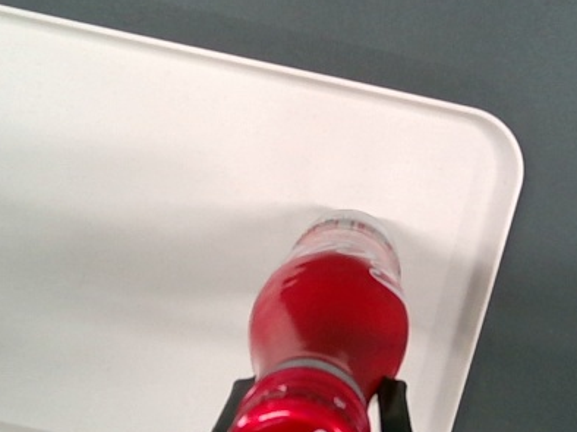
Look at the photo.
At what distance from the camera does the tray at x=62, y=233 appear? Say it as you would aloud.
three hundred thirty-nine millimetres
how far apart the tray at x=62, y=233 and the coke bottle at x=328, y=331
Say it as you would aloud.
two hundred thirty-five millimetres
Okay, point x=217, y=172 versus the coke bottle at x=328, y=331: which one's closer to the camera?
the coke bottle at x=328, y=331
Find the depth of point x=142, y=56. Say it as you would aloud.
three hundred twelve millimetres
At what distance from the camera does point x=3, y=382 appear? Say it as you would aloud.
three hundred sixty-five millimetres
What's nearer the camera in this picture, point x=573, y=46 or point x=161, y=246?
point x=573, y=46
